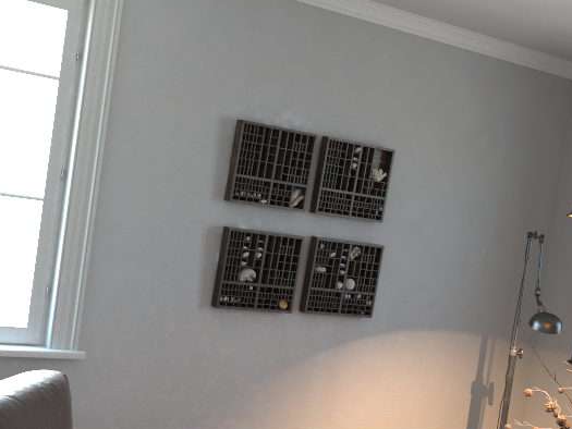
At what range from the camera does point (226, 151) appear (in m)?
4.89

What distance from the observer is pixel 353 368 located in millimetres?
5456

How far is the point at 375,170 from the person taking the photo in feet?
17.7

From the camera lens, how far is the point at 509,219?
6.06m

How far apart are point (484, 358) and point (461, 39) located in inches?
77.0

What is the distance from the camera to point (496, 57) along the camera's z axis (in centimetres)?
587

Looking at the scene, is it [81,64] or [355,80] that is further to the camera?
[355,80]

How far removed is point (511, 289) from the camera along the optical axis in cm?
612

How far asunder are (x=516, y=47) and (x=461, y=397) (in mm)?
2153

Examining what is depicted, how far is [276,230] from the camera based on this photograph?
5.09m

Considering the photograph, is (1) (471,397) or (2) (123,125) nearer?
(2) (123,125)

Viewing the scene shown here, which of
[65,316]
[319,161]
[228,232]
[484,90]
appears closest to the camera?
[65,316]

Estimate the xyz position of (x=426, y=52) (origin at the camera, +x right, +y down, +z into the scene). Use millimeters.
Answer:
(800, -922, 5579)

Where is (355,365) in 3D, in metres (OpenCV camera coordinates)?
(0.39, 0.86, 5.46)

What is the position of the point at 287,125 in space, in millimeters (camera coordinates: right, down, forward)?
(4, -464, 5084)

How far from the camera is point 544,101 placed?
615 cm

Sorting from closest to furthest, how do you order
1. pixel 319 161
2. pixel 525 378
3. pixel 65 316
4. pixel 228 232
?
pixel 65 316
pixel 228 232
pixel 319 161
pixel 525 378

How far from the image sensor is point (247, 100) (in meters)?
4.94

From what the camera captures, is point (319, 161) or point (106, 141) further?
point (319, 161)

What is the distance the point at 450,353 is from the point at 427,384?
247mm

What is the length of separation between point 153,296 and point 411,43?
6.85 ft

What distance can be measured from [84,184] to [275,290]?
121 cm

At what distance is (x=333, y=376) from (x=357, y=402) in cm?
25
